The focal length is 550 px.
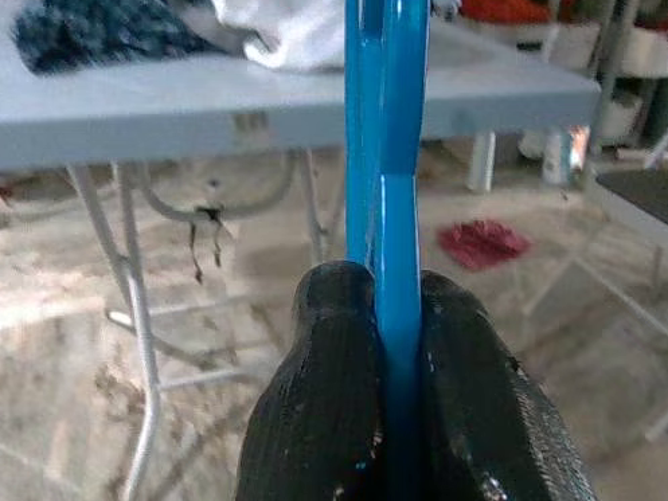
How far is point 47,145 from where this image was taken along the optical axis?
1.419ft

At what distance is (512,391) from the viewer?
0.064 m

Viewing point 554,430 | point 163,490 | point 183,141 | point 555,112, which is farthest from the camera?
point 163,490

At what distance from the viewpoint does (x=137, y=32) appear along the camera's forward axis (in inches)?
22.42

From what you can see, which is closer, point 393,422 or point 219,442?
point 393,422

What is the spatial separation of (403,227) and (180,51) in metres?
0.573

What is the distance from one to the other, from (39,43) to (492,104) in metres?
0.431

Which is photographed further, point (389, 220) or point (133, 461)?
point (133, 461)

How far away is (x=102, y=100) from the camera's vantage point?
1.502 ft

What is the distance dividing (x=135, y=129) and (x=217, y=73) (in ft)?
0.427

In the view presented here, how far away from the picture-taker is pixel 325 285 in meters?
0.084

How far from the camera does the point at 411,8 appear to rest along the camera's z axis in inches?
3.08

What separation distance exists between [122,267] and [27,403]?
39.5 cm

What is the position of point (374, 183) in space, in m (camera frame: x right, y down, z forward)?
(0.006, -0.011, 0.086)

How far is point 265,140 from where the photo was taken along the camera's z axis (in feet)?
1.535

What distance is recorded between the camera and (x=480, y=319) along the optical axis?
7.7 centimetres

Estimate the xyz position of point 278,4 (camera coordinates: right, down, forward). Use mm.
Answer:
(-55, -246, 550)

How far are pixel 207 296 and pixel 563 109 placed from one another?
99.2 cm

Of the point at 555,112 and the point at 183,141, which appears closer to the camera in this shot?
the point at 183,141

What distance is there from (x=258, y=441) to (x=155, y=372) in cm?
93.1

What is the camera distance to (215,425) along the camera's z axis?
1036 millimetres

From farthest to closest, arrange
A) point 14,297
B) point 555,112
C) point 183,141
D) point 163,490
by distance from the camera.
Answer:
1. point 14,297
2. point 163,490
3. point 555,112
4. point 183,141

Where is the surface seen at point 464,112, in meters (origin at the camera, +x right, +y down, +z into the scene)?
(0.122, -0.130, 0.509)
